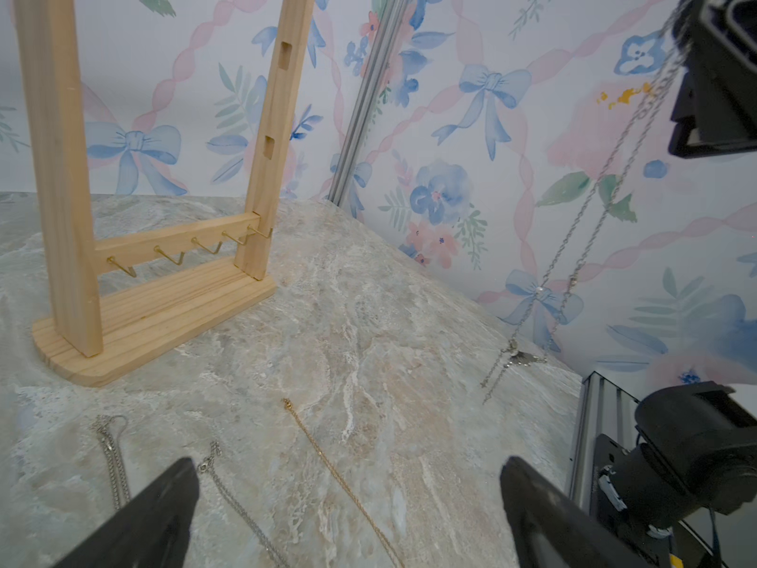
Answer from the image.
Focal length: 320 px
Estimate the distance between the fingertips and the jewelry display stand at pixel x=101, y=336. 267 mm.
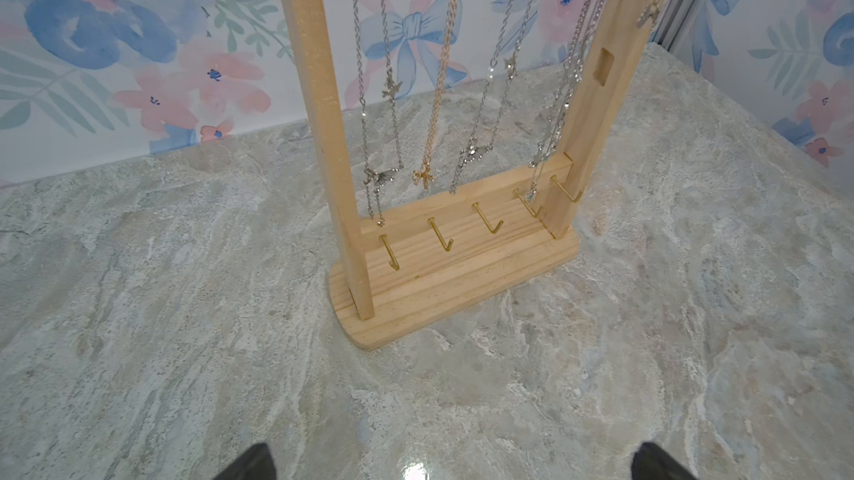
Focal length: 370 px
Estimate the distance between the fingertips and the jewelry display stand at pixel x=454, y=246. 279 mm.
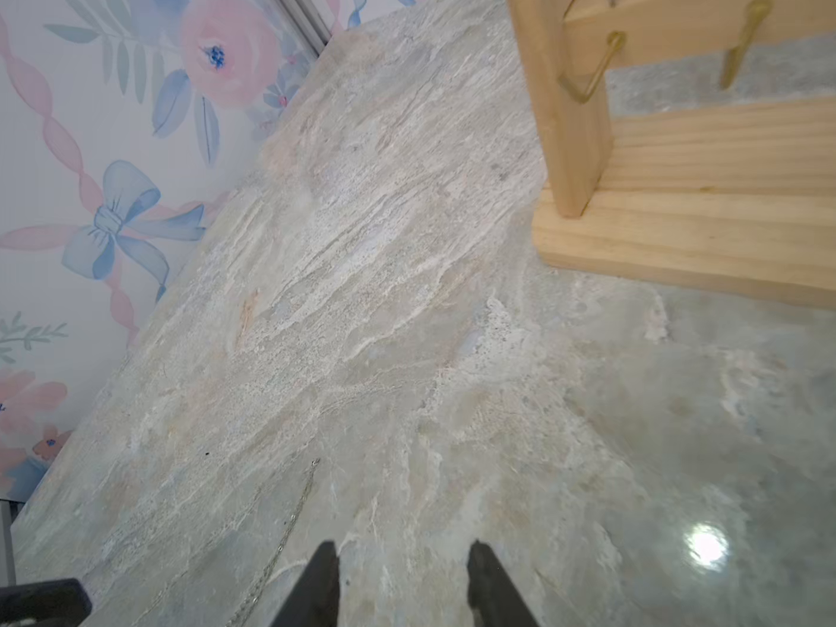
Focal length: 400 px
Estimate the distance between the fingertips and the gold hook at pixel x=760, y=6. 181 mm.
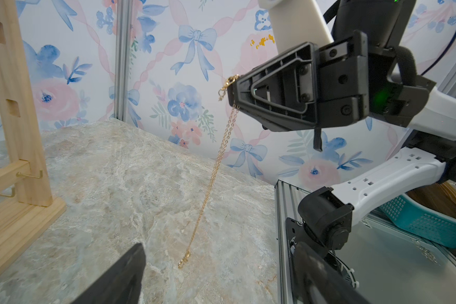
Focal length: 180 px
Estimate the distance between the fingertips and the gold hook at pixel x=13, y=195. 390 mm.
